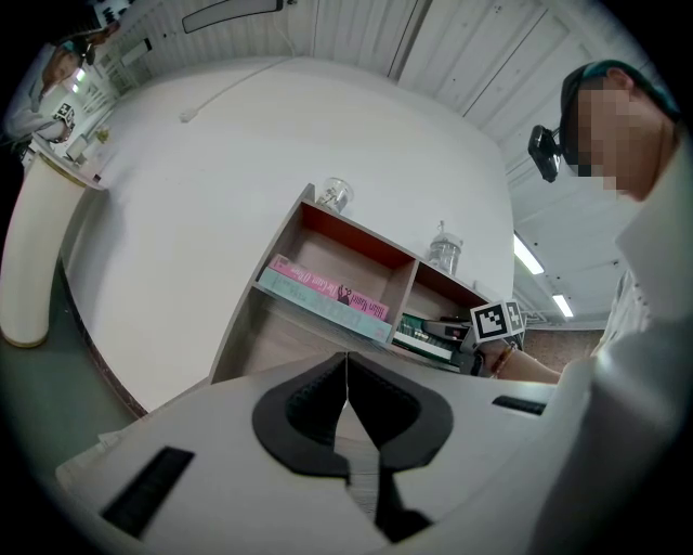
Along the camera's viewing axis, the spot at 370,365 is 8.7 cm out.
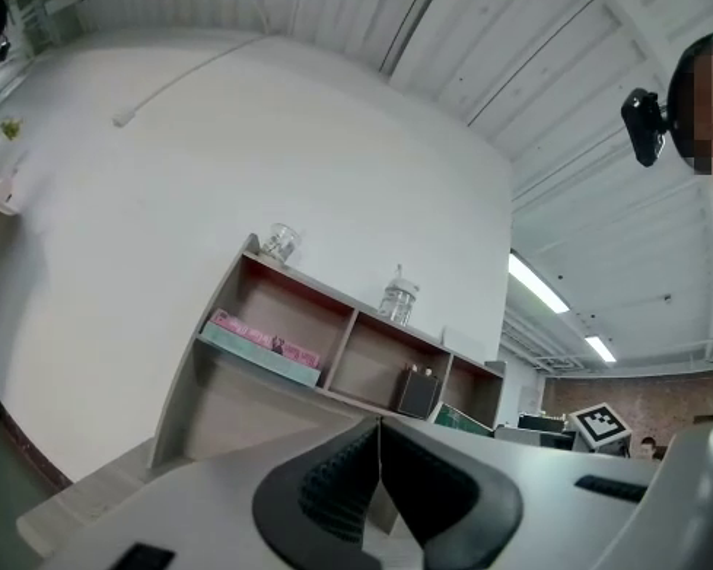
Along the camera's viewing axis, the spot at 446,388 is 67.1 cm out.
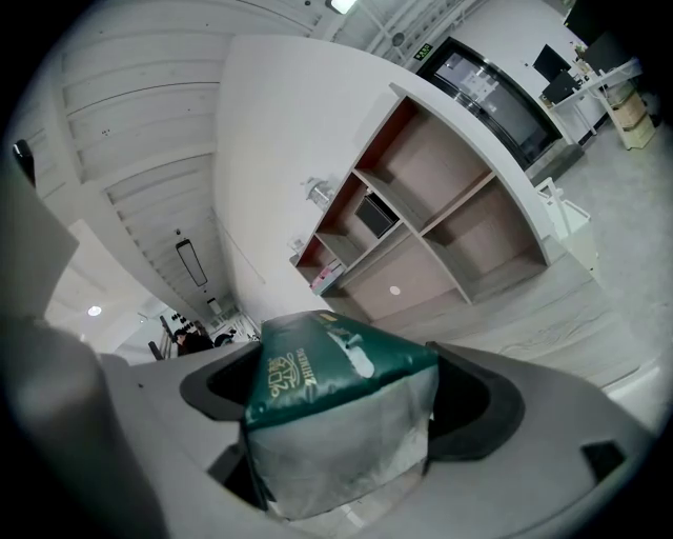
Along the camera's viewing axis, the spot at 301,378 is 6.6 cm out.
